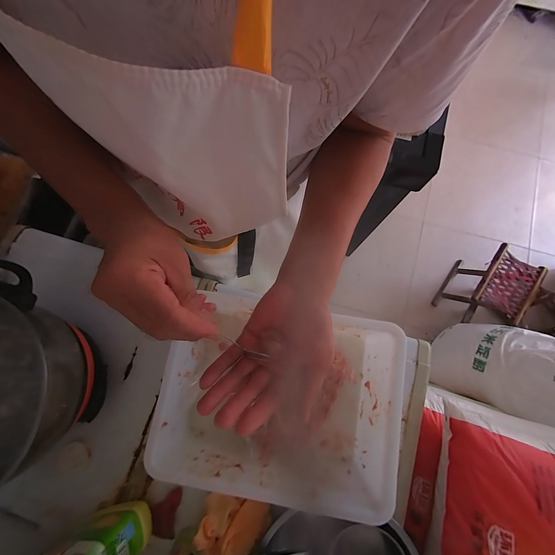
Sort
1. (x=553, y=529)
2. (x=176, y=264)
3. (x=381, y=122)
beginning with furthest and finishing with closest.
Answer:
(x=553, y=529) > (x=381, y=122) > (x=176, y=264)

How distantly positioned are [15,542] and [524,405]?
137.2cm

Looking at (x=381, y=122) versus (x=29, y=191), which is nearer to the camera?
(x=381, y=122)

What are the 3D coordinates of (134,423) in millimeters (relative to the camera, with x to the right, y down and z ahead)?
(-282, 287, 507)

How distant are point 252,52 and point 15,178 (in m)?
0.826

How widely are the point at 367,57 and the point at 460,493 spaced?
63.5cm

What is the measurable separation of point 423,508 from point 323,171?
0.676 meters

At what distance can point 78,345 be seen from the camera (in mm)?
433

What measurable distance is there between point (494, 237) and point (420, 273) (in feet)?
1.604

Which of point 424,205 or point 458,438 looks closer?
point 458,438

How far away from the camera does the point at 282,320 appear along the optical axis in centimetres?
27.6

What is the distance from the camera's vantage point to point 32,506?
496 millimetres

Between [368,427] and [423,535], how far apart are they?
0.989ft

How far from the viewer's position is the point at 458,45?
0.639ft

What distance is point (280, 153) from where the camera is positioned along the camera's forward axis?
7.85 inches

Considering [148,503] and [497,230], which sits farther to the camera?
[497,230]

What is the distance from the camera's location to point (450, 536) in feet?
1.404

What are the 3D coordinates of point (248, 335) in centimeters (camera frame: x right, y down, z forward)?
(-3.4, 6.7, 29.8)

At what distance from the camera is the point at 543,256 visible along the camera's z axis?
1539 millimetres

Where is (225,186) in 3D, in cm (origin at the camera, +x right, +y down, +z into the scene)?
(-4.4, -7.7, 22.0)

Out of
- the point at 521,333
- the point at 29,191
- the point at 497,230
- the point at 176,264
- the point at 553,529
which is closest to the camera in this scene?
the point at 176,264

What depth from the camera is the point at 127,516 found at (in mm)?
416

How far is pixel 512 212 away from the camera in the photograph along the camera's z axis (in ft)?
5.086
